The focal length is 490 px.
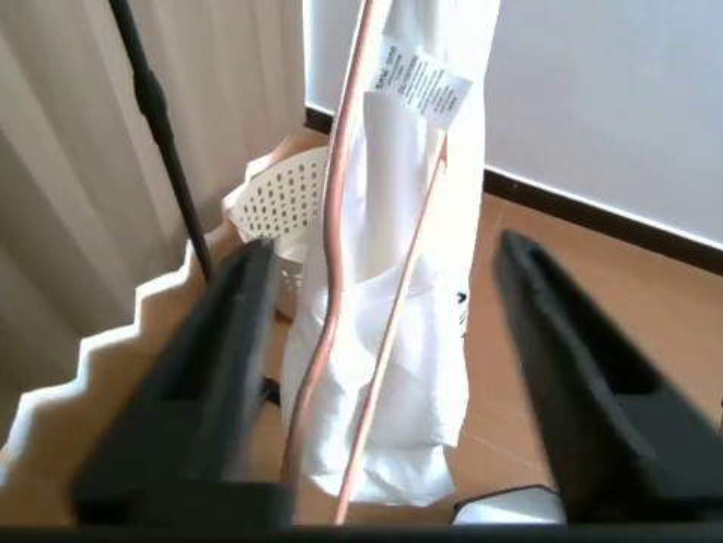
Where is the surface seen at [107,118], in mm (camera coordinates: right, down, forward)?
(-534, -322, 994)

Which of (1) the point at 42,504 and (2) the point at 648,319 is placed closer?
(1) the point at 42,504

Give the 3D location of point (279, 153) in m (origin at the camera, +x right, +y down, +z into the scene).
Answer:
(-0.288, -0.412, 1.678)

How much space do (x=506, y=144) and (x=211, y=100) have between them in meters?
0.86

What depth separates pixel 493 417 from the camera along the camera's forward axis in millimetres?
1208

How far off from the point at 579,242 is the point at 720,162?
0.42 m

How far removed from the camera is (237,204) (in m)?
1.19

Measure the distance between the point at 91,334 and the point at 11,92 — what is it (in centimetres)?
64.1

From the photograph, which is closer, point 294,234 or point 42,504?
point 42,504

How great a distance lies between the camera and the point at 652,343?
1338 millimetres

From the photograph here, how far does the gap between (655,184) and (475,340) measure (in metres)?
0.67

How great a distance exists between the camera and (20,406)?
1114 millimetres

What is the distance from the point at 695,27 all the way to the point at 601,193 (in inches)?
19.66

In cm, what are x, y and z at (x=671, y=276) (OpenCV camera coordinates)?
(93.0, 1.6, 147.2)

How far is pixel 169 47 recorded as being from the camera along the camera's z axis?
104.5 centimetres

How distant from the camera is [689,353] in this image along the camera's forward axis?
131.9 cm

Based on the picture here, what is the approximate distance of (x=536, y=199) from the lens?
156.8 centimetres

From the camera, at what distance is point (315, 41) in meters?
1.58

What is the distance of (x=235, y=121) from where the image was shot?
137.9cm

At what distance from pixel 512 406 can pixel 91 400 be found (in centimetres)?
105.5
